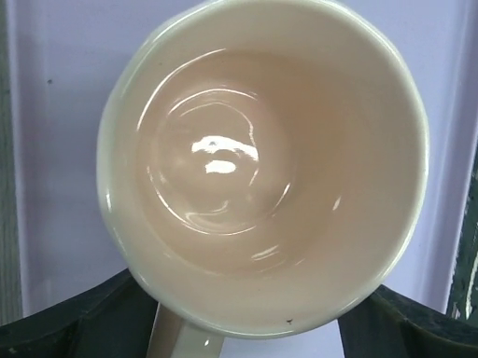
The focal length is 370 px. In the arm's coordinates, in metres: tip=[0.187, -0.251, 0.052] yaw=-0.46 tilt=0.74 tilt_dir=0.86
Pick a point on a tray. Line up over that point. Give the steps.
Tray: pixel (70, 47)
Where the gripper would land: (244, 266)
Offset right in the picture ~ -0.069 m
Offset up in the picture ~ 0.089 m
Picture right, in the arm's axes = (cos(yaw), sin(yaw)) = (cos(-0.46), sin(-0.46)) = (0.896, -0.444)
Picture up, in the arm's axes = (-sin(yaw), cos(yaw)) = (0.444, 0.896)
Move = offset right * picture right + offset up * picture up = -0.069 * (0.896, -0.444) + 0.089 * (0.444, 0.896) = (-0.022, 0.110) m
Goal = tip + move = (0.187, -0.251) + (-0.022, 0.110) = (0.165, -0.141) m
Distance to move = sqrt((-0.022)**2 + 0.110**2) = 0.112 m
Lined up to begin with (within 0.02 m)? 0.112 >= 0.02, so no
